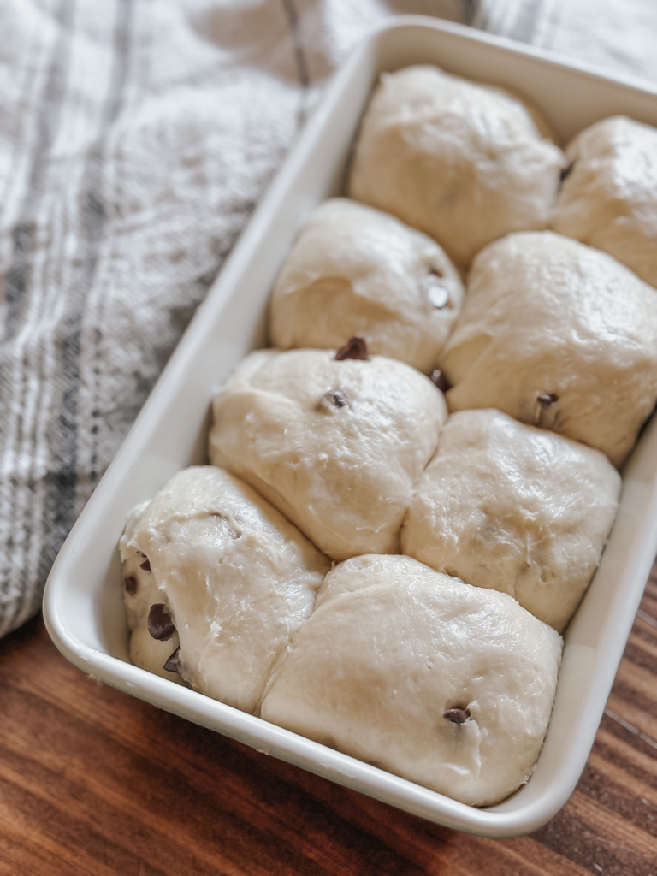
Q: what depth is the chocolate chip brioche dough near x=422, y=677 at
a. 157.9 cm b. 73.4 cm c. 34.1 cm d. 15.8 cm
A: c. 34.1 cm
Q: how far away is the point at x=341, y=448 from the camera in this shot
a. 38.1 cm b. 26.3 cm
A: a. 38.1 cm
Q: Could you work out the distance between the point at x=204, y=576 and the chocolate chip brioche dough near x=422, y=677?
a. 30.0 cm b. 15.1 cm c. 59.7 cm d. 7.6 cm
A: d. 7.6 cm
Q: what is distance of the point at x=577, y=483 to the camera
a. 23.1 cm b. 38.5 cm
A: b. 38.5 cm
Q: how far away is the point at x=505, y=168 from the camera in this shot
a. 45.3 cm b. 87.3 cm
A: a. 45.3 cm
